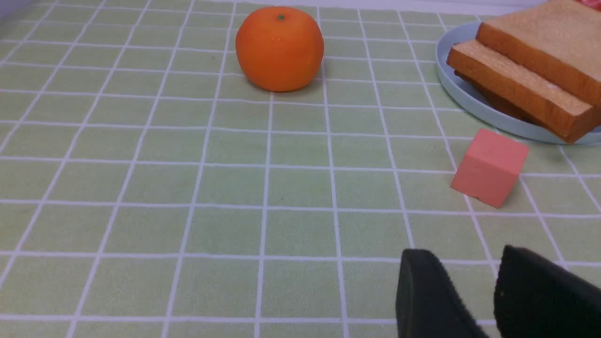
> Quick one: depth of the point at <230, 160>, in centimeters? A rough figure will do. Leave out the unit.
31
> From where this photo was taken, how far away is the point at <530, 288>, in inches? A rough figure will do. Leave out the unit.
4
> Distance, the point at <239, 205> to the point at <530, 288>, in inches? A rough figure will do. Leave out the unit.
8
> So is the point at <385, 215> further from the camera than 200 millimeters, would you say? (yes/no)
Yes
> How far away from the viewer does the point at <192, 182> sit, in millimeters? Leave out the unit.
297
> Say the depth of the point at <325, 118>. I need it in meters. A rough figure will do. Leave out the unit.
0.36
